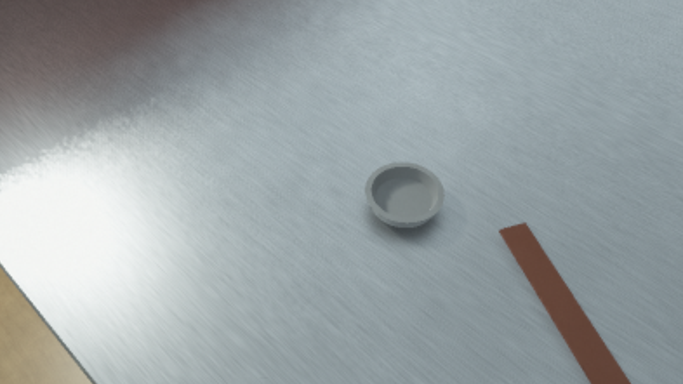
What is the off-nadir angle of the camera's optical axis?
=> ~40°
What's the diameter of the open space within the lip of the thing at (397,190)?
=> ~2 inches
